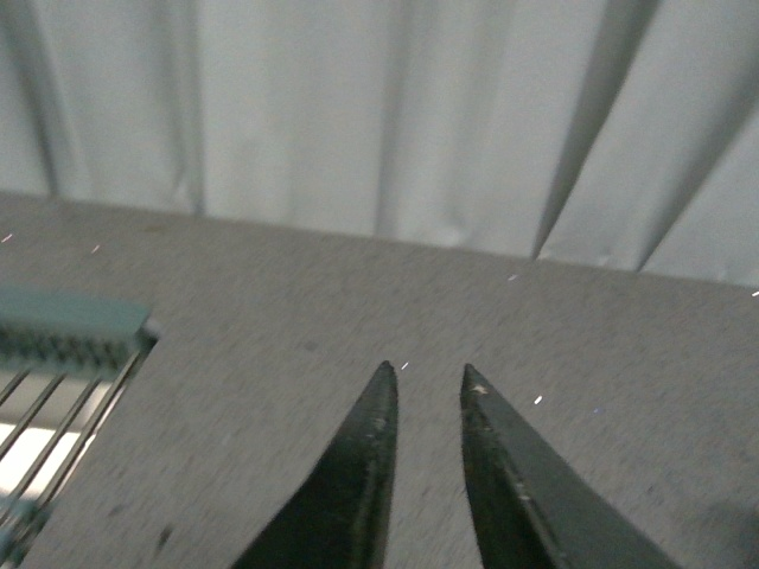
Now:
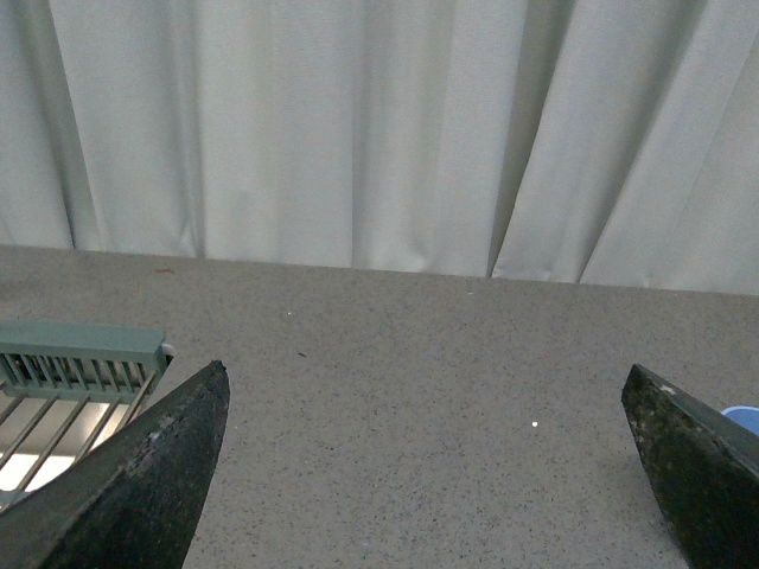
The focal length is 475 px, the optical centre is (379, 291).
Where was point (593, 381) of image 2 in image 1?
[661, 401]
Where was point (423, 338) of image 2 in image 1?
[457, 332]
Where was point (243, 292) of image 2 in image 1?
[246, 261]
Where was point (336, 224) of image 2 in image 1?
[359, 185]
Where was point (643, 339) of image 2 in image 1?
[720, 349]
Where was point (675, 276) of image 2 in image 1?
out of view
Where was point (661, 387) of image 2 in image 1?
on the gripper
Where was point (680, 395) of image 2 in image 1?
on the gripper
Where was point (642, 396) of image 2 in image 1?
on the gripper
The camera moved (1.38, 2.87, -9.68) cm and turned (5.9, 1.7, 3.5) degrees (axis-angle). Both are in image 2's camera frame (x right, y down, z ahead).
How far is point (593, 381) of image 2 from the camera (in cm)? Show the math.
Match in image 1: (661, 401)
Lens distortion: small
Without the rotation = (661, 401) rotated by (-5.9, -1.7, -3.5) degrees = (657, 434)
Parallax in x = 657 - 593 = 64 px
Pixels from centre = 657 - 379 = 278 px
Depth = (focal length * move right - pixels from centre * move ahead) / parallax = (475 * 1.38 - 278 * (-9.68)) / 64 = (655.5 - (-2691.04)) / 64 = 3346.54 / 64 = 52.3 cm
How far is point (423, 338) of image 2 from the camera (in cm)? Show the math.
Match in image 1: (457, 332)
Lens distortion: small
Without the rotation = (457, 332) rotated by (-5.9, -1.7, -3.5) degrees = (447, 377)
Parallax in y = 377 - 338 = 39 px
Pixels from centre = 377 - 291 = 86 px
Depth = (focal length * move down - pixels from centre * move ahead) / parallax = (475 * 2.87 - 86 * (-9.68)) / 39 = (1363.25 - (-832.48)) / 39 = 2195.73 / 39 = 56.3 cm
